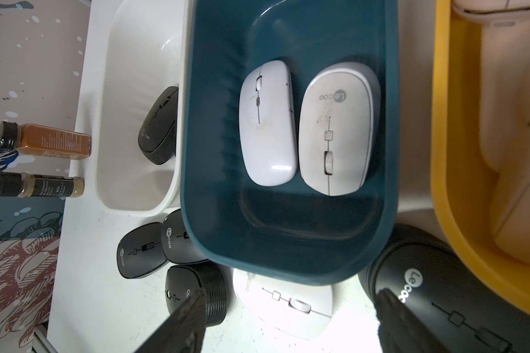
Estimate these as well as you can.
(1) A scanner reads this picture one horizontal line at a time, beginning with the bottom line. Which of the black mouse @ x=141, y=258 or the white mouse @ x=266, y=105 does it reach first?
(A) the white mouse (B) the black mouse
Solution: B
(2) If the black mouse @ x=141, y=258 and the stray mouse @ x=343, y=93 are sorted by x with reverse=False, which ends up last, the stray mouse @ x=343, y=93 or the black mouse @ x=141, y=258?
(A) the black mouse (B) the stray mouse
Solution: B
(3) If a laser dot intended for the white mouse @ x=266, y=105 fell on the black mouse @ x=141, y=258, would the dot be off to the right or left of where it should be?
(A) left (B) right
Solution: A
